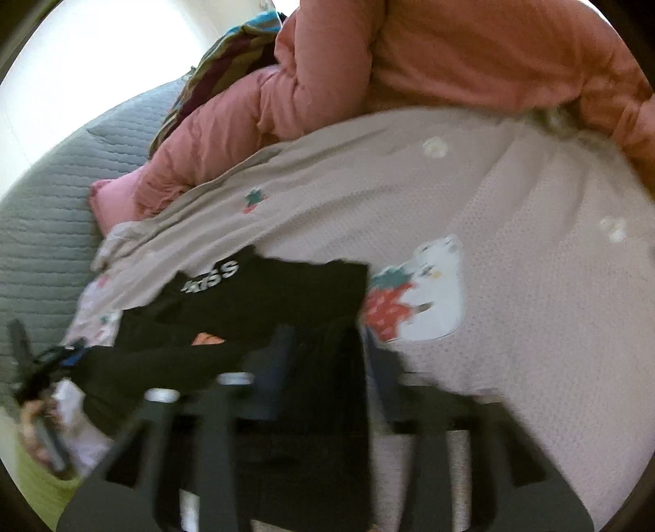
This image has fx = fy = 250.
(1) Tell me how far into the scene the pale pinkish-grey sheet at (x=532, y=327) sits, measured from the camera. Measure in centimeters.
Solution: 11.9 cm.
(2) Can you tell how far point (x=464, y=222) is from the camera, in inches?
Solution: 7.7 in.
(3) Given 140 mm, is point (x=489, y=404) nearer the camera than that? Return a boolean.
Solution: True
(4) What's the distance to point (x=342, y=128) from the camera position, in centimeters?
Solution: 37.0 cm.
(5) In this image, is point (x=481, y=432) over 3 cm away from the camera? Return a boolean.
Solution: True
